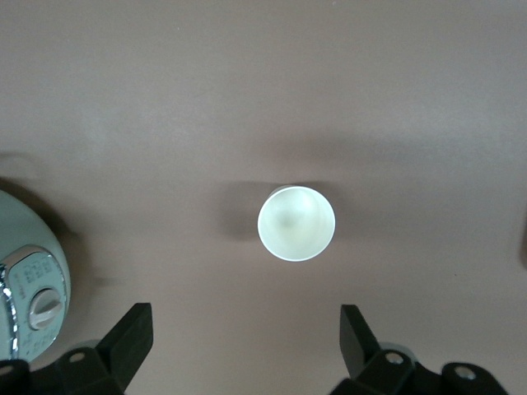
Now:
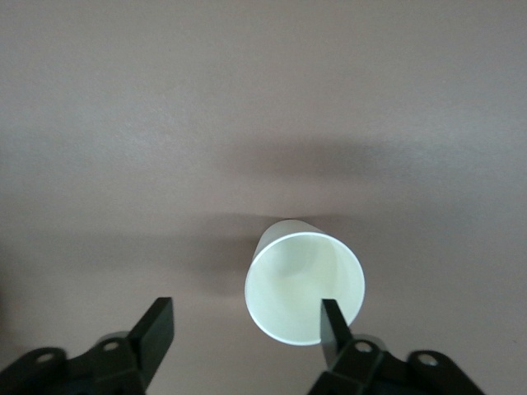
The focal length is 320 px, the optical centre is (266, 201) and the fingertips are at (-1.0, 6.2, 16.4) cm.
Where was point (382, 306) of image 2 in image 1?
[357, 247]
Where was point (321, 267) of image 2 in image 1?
[307, 214]
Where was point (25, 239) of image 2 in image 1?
[103, 201]
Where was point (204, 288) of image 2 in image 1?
[227, 235]
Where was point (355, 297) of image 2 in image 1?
[329, 232]
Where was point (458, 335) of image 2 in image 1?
[413, 270]
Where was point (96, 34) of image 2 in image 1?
[151, 56]
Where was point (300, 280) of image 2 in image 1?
[294, 224]
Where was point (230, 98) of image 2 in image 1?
[245, 99]
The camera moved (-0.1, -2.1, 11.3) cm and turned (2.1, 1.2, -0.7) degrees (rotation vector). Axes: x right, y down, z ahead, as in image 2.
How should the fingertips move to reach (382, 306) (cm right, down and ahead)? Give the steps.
Match in image 1: (357, 247)
Lens distortion: small
Without the rotation = (357, 247) rotated by (-2.1, -1.2, 0.7) degrees = (350, 260)
Parallax in y = 260 - 306 = -46 px
Pixels from centre = 260 - 201 = 59 px
Depth = (focal length × move down - pixels from centre × move ahead) / parallax = (320 × (-2.1) - 59 × 11.3) / (-46) = (-672 - 666.7) / (-46) = -1338.7 / (-46) = 29.1 cm
Right of the camera ≈ 10.7 cm
Down from the camera ≈ 9.7 cm
Offset = (right, down, depth) - fingertips = (10.7, 9.7, 29.1) - (-1.0, 6.2, 16.4) = (11.7, 3.5, 12.7) cm
Between the fingers? no
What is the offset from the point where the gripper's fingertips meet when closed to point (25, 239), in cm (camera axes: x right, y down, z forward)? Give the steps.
Match in image 1: (103, 201)
Lens distortion: small
Without the rotation = (103, 201) rotated by (-2.1, -1.2, 0.7) degrees = (94, 211)
Parallax in x = 94 - 25 = 69 px
Pixels from centre = 94 - 266 = -172 px
Depth = (focal length × move right - pixels from centre × move ahead) / parallax = (320 × (-0.1) - (-172) × 11.3) / 69 = (-32 - (-1943.6)) / 69 = 1911.6 / 69 = 27.7 cm
Right of the camera ≈ -21.1 cm
Down from the camera ≈ 3.4 cm
Offset = (right, down, depth) - fingertips = (-21.1, 3.4, 27.7) - (-1.0, 6.2, 16.4) = (-20.1, -2.8, 11.3) cm
Between the fingers? no
